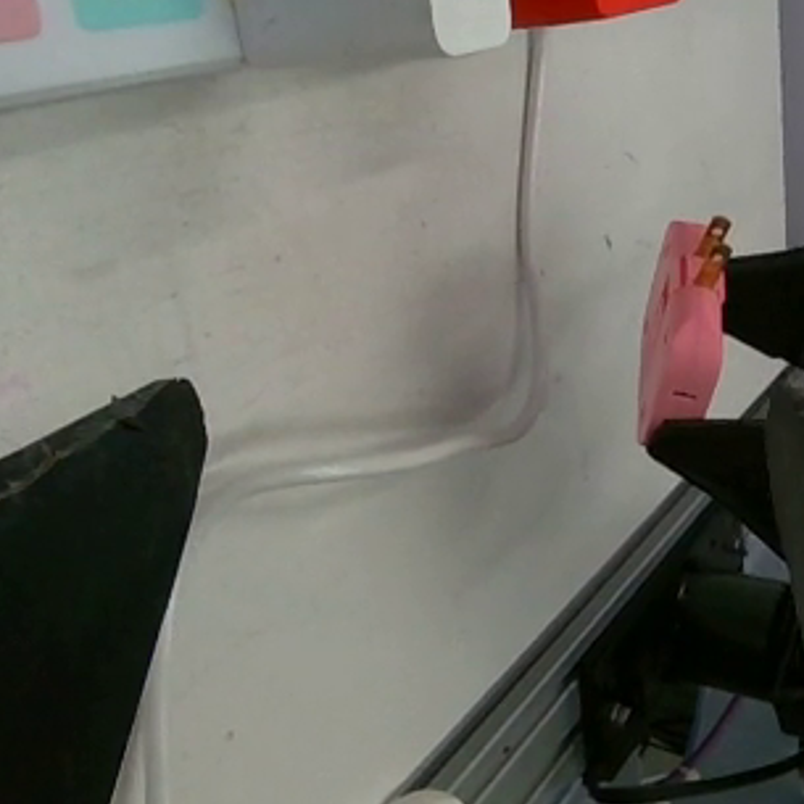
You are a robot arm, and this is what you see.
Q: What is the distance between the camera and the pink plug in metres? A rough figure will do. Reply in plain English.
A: The depth is 0.31 m.
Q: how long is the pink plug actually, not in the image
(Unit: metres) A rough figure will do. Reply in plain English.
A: Best guess, 0.06 m.
